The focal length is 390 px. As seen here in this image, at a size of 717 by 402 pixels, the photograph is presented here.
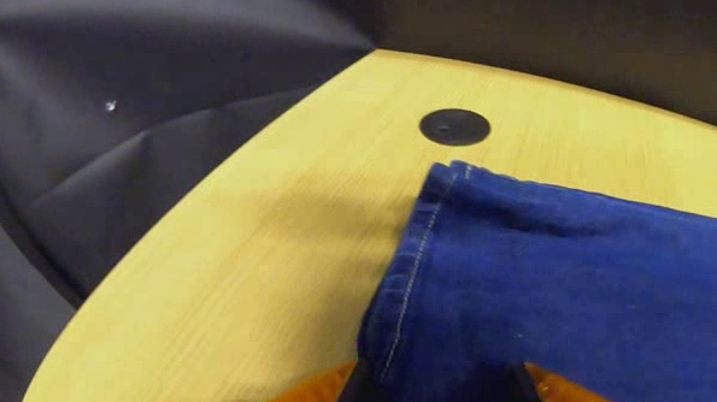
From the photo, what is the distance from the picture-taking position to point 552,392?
0.089 meters

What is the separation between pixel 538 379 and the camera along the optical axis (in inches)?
3.97

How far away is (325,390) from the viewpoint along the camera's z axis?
10.2 cm

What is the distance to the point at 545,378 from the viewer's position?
3.98 inches

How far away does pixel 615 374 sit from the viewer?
126 mm

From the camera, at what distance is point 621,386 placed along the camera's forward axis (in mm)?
121
